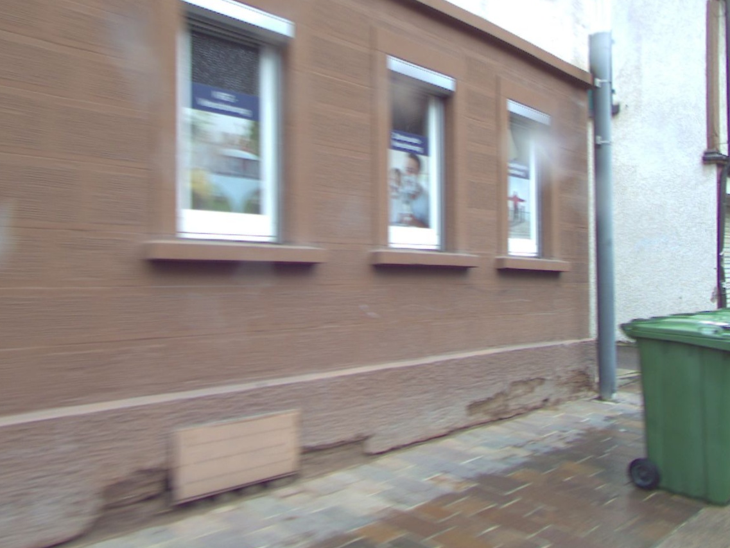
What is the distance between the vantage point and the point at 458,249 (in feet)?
18.3

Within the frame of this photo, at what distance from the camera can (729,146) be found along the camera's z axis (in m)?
11.2

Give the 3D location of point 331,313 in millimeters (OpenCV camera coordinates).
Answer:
(-241, 262, 4480)

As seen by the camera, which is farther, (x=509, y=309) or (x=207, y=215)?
(x=509, y=309)

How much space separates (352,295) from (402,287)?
578 millimetres

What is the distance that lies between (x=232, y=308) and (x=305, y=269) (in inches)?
25.3

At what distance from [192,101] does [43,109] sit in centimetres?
104

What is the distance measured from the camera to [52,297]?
3.01 metres

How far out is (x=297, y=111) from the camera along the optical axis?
4.21m

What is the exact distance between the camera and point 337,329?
4.53 metres

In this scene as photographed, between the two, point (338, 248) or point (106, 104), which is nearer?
point (106, 104)

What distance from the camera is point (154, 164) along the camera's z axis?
11.3ft

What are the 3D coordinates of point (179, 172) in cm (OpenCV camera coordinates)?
(-107, -56, 355)

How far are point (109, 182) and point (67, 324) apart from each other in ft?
2.48

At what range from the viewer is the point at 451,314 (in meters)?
5.57

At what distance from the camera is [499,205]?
614cm

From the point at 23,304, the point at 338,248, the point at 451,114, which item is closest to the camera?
the point at 23,304

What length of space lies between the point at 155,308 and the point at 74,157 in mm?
889

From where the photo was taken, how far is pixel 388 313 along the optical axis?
16.2ft

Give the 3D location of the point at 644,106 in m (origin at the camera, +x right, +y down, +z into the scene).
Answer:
(4.78, -2.77, 11.62)

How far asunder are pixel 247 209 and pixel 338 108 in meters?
1.01

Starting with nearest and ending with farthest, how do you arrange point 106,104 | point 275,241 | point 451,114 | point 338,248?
point 106,104
point 275,241
point 338,248
point 451,114
